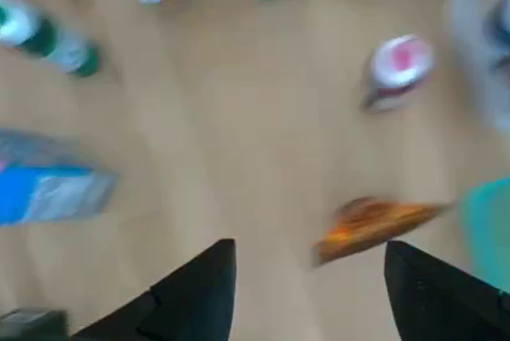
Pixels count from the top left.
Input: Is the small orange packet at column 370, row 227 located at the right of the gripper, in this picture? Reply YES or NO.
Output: YES.
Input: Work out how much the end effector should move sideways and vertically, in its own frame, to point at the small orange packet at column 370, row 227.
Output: Right: 4.6 centimetres / down: 5.1 centimetres.
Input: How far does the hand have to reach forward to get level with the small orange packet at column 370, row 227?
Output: 12.3 centimetres.
